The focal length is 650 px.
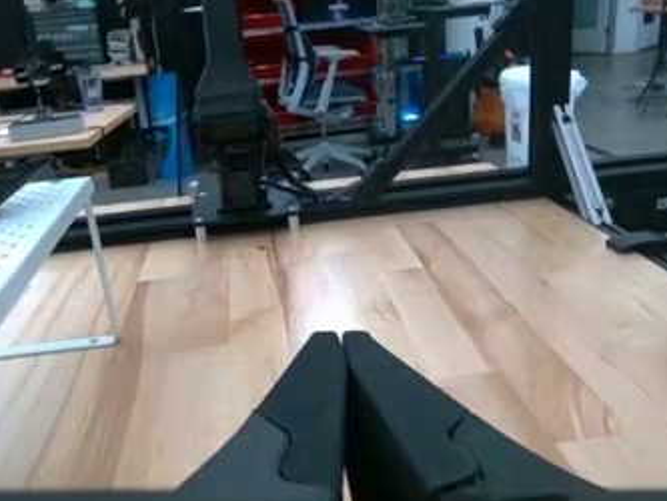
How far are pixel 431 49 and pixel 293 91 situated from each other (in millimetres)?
839

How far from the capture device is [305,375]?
3.37 inches

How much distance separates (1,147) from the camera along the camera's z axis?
5.845 ft

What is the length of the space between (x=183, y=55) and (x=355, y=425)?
4279 millimetres

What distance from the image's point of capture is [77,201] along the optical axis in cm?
42.1

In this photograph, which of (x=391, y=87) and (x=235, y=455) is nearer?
(x=235, y=455)

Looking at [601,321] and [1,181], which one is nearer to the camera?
[1,181]

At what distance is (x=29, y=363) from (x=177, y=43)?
3.90m

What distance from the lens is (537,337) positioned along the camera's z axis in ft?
1.57

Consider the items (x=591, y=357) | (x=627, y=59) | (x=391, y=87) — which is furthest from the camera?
(x=627, y=59)

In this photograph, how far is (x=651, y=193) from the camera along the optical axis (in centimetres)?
79.6

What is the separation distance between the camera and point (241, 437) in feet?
0.23

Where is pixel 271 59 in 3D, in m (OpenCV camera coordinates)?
(-0.392, -1.182, 4.003)

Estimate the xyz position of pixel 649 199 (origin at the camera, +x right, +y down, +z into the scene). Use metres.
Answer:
(0.374, -0.060, 0.797)

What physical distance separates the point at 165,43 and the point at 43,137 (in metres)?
2.40

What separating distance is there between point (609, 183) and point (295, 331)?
0.46m

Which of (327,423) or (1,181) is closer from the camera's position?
(327,423)

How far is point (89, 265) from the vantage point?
0.68 meters

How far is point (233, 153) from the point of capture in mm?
732

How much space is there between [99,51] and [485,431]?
4.35 meters

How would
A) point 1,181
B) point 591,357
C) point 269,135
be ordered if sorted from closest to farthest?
point 1,181
point 591,357
point 269,135

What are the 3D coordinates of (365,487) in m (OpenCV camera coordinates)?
(0.004, 0.030, 0.083)

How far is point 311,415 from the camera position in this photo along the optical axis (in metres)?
0.07
